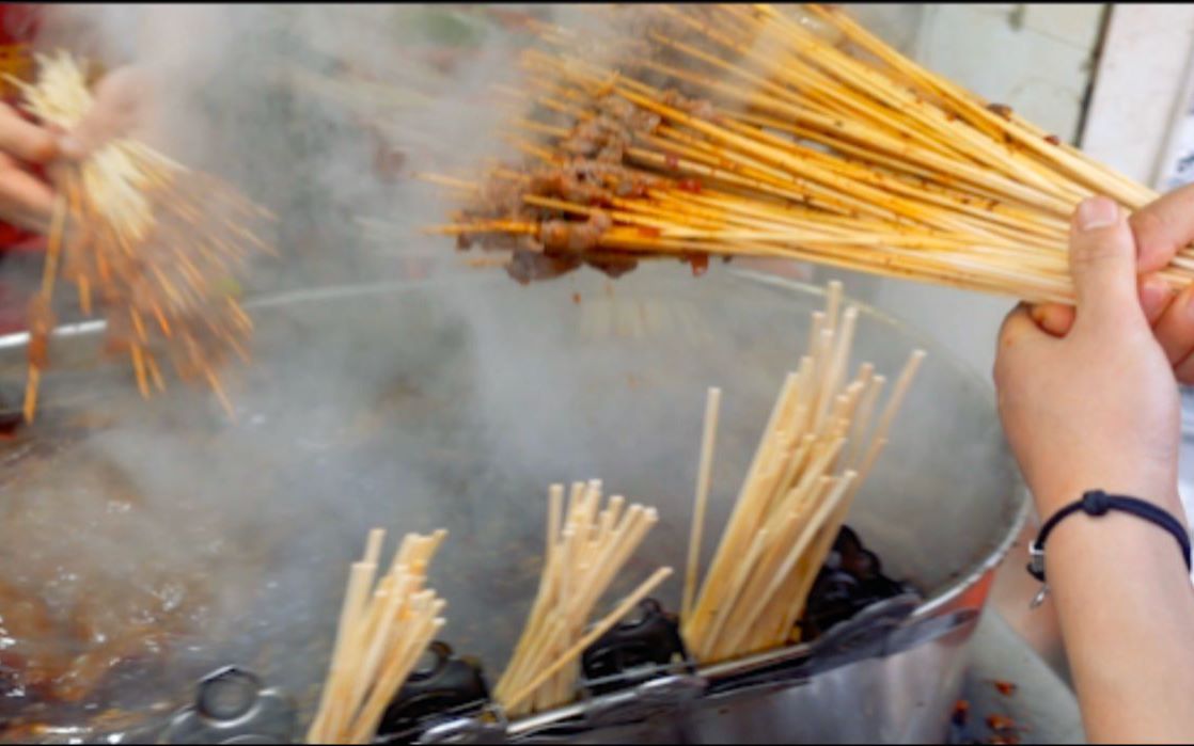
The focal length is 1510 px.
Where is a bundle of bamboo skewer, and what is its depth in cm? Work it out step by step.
Pixel: (789, 494)
Endpoints: (710, 659), (858, 312)
Size in the image = sqrt((858 - 710)^2 + (659 - 312)^2) = 377 px
Real size ≈ 19.0 cm
Distance from the camera = focal length * real size / size in the image = 1510 * 19.0 / 377 = 76.1 cm
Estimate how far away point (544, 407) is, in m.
1.07
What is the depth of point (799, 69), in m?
0.81
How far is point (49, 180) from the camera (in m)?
0.89
